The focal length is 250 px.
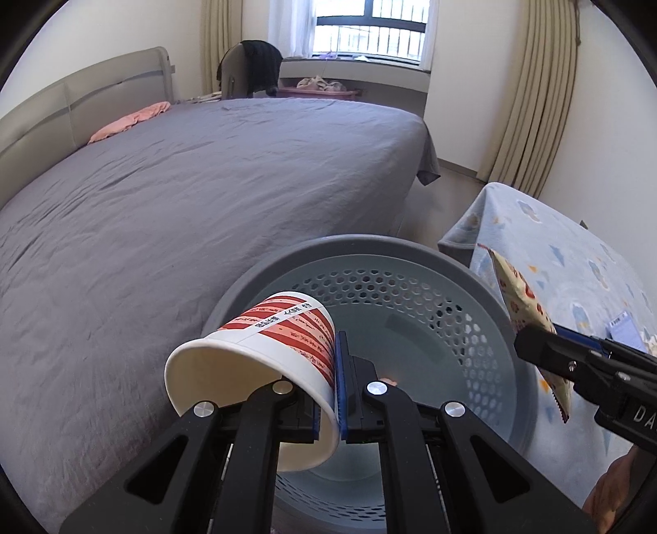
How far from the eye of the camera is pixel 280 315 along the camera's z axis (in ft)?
0.349

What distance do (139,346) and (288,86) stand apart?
2566 mm

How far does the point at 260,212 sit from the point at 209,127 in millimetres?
546

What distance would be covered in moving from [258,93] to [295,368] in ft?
6.635

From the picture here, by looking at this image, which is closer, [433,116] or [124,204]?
[124,204]

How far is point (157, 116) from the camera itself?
1099mm

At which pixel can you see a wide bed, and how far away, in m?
[197, 197], 0.271 m

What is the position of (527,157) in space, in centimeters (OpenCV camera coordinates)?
(139.8, -83.1, 122.1)

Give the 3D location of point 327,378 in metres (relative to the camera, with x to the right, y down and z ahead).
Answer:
(-0.001, 0.037, 0.087)

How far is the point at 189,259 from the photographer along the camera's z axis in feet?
0.668

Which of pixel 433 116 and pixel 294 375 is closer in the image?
pixel 294 375

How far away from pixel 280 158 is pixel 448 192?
1405 millimetres

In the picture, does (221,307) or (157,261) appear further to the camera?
(157,261)

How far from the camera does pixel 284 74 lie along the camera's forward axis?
1.831m

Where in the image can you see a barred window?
(370, 28)

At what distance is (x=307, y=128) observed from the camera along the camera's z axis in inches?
20.35

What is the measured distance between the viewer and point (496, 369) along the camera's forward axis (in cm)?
18.4

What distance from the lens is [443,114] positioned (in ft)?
4.803

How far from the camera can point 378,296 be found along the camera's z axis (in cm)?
28.7
